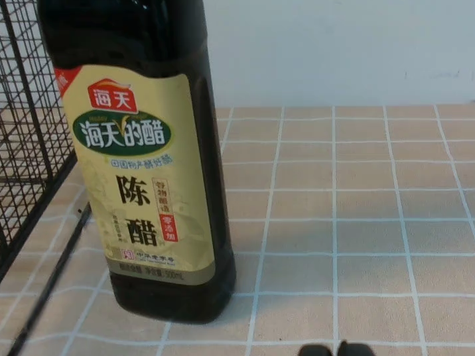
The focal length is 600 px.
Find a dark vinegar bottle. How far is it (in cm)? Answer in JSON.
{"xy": [121, 28], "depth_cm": 22.6}
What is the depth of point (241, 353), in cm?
32.6
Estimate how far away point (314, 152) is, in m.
0.50
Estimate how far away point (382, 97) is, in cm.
56.3
